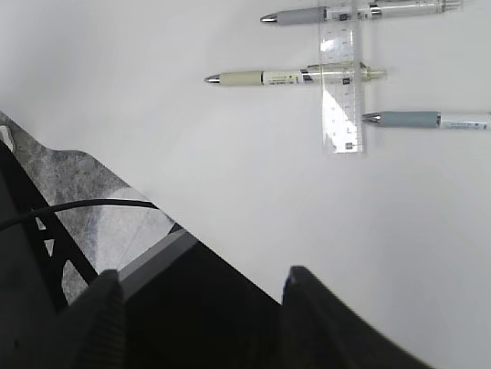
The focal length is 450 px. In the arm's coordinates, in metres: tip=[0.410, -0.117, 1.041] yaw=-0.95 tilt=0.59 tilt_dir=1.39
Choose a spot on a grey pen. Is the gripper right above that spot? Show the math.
Grey pen: at (427, 3)
Spot straight below the gripper: (330, 214)
Error right in the picture: about 0.067 m
Error up in the picture: about 0.157 m
Picture right, in the arm's axes = (cos(yaw), sin(yaw)) = (cos(-0.95), sin(-0.95)) = (0.582, -0.813)
Picture up, in the arm's axes = (-sin(yaw), cos(yaw)) = (0.813, 0.582)
Move = error right * picture right + error up * picture up = 0.067 * (0.582, -0.813) + 0.157 * (0.813, 0.582) = (0.167, 0.037) m
New position = tip + move = (0.410, -0.117) + (0.167, 0.037) = (0.577, -0.080) m
Distance to move = sqrt(0.167^2 + 0.037^2) = 0.171 m
Lined up (within 0.02 m)? 0.171 >= 0.02, so no
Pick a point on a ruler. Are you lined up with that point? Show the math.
Ruler: at (340, 47)
Spot straight below the gripper: (330, 214)
Error right in the picture: about 0.007 m
Error up in the picture: about 0.132 m
Picture right, in the arm's axes = (cos(yaw), sin(yaw)) = (cos(-0.95), sin(-0.95)) = (0.582, -0.813)
Picture up, in the arm's axes = (-sin(yaw), cos(yaw)) = (0.813, 0.582)
Move = error right * picture right + error up * picture up = 0.007 * (0.582, -0.813) + 0.132 * (0.813, 0.582) = (0.111, 0.071) m
New position = tip + move = (0.410, -0.117) + (0.111, 0.071) = (0.521, -0.046) m
Distance to move = sqrt(0.111^2 + 0.071^2) = 0.132 m
Lined up (within 0.02 m)? 0.132 >= 0.02, so no
